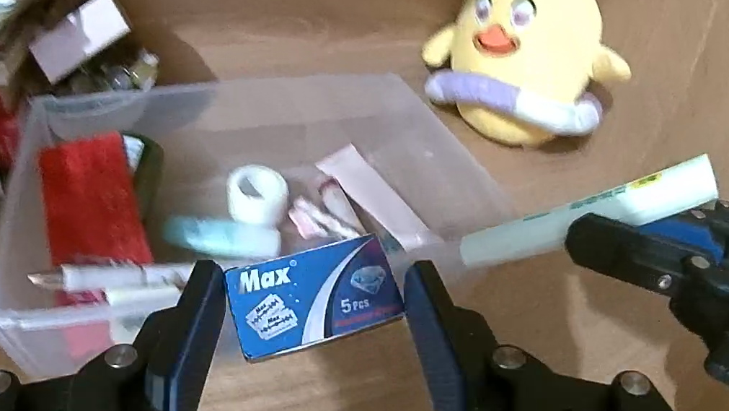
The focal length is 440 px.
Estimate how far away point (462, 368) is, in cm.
7.9
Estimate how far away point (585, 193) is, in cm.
36.5
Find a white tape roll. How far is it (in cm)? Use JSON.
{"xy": [258, 190], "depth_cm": 29.2}
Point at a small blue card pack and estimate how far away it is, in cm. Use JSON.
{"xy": [310, 297], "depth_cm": 11.8}
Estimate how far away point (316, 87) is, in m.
0.307
